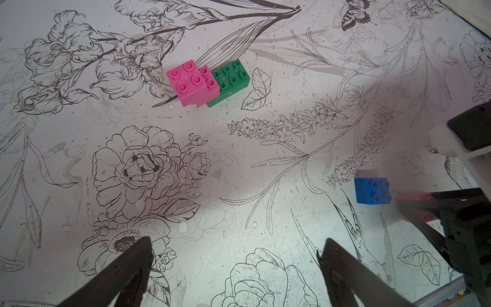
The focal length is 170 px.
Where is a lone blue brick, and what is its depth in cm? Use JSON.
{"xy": [371, 190], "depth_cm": 22.1}
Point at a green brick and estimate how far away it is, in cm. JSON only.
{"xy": [232, 77], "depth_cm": 22.1}
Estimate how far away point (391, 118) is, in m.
0.265
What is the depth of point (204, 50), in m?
0.247
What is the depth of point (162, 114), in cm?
22.5
